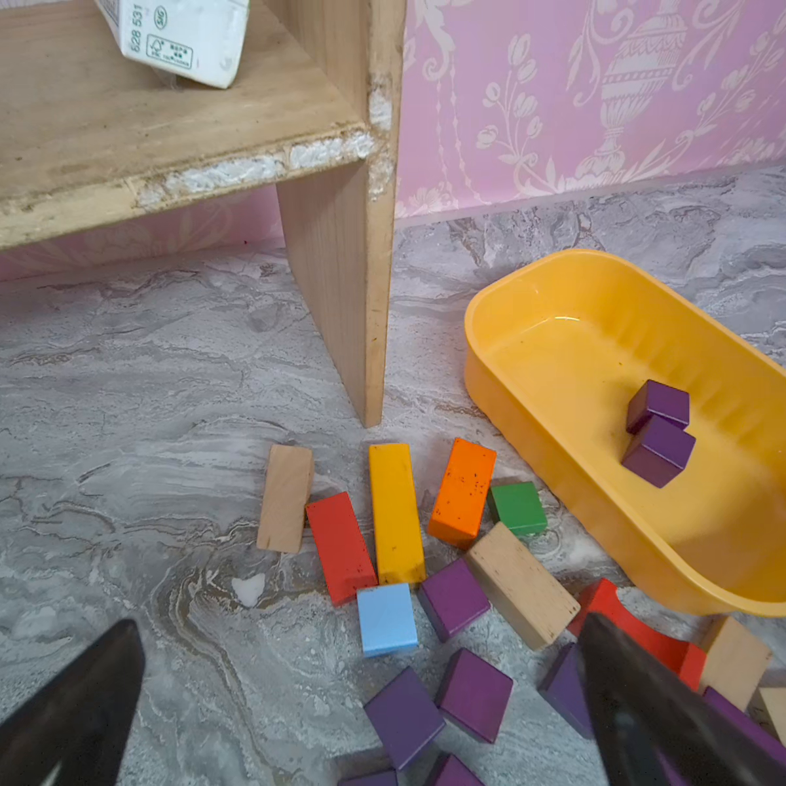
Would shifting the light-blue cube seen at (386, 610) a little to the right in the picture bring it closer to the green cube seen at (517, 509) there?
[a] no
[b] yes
b
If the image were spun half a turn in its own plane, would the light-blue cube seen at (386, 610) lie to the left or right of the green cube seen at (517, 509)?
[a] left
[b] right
b
